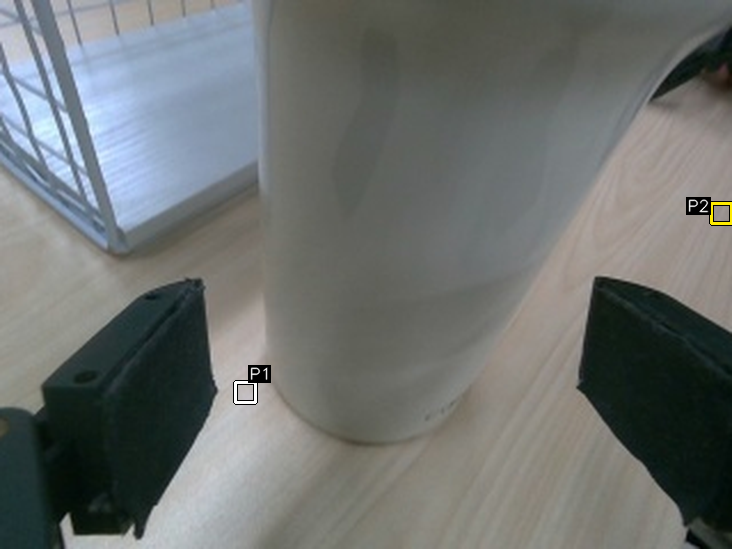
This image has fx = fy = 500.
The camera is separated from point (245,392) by 17.3 centimetres.
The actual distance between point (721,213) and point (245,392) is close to 28.9 centimetres.
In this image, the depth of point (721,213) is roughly 29.6 centimetres.
